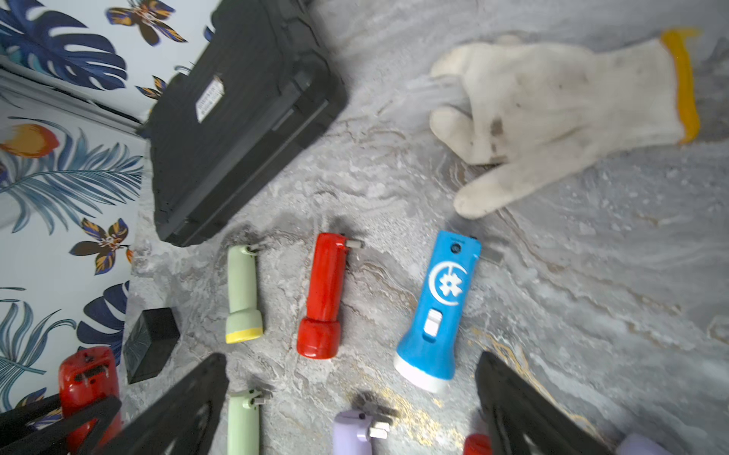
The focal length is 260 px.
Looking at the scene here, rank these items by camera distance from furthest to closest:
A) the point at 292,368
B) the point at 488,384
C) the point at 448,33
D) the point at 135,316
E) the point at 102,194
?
the point at 102,194 → the point at 135,316 → the point at 292,368 → the point at 448,33 → the point at 488,384

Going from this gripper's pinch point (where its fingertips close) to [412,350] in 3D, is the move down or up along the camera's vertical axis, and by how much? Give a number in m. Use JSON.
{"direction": "down", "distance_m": 0.046}

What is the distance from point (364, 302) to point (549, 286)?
0.553 ft

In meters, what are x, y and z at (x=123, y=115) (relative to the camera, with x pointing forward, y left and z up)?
(0.716, 0.645, 0.282)

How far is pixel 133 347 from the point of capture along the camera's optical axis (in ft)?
1.508

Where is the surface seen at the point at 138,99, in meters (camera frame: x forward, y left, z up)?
(0.679, 0.573, 0.306)

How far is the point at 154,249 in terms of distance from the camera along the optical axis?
57.6cm

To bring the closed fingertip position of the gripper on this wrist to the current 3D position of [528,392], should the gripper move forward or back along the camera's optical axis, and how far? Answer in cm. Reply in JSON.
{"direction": "back", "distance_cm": 2.4}

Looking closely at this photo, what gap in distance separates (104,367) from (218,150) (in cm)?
24.9

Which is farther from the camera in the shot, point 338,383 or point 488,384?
point 338,383

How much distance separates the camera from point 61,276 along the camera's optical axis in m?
0.585

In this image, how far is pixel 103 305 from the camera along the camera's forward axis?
2.094 feet

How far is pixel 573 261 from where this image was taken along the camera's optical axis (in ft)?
0.639

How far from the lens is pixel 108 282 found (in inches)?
25.67

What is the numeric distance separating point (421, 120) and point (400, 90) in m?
0.048

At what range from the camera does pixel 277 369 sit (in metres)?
0.332

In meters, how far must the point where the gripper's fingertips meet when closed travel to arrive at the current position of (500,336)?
0.173

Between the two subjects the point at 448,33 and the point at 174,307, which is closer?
the point at 448,33

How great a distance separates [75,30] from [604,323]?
0.893 m

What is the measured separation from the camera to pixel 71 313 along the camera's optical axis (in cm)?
59.2

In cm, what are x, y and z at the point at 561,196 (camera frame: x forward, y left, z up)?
(20.5, -16.8, 1.9)

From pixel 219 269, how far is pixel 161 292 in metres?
0.210

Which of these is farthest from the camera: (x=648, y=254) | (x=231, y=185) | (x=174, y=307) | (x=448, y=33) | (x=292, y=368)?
(x=174, y=307)

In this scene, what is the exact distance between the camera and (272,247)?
37.3 centimetres

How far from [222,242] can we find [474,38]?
0.446 m

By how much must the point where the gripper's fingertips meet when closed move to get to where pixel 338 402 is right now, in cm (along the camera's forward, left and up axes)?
(18.4, 1.7, -13.3)

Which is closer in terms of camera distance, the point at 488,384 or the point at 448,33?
the point at 488,384
